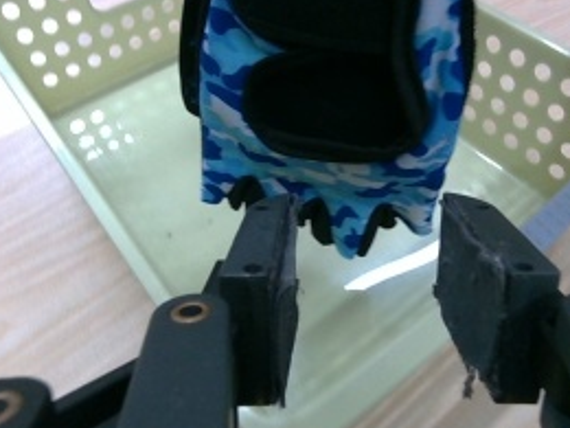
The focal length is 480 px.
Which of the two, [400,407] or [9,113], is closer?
[400,407]

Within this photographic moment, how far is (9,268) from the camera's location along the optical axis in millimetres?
262

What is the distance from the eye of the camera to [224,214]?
270 millimetres

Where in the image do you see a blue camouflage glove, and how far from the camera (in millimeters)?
[327,75], 120 millimeters

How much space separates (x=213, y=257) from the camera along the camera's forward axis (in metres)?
0.25

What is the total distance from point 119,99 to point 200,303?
29.3 cm

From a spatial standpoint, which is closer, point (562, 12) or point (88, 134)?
point (88, 134)

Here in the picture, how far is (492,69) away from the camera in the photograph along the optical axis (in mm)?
247

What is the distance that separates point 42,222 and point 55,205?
1.3 cm

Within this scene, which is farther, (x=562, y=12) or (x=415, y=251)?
(x=562, y=12)

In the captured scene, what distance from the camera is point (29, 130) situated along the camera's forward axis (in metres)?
0.32

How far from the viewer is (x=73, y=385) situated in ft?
0.73

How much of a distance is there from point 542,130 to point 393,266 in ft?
0.36

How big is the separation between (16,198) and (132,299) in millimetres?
105

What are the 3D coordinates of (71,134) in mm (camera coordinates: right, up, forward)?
(-135, 51, 315)

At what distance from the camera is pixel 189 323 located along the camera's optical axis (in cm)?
6.6

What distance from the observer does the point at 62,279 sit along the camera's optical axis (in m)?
0.26

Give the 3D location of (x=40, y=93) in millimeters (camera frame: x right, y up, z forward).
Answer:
(-148, 74, 301)
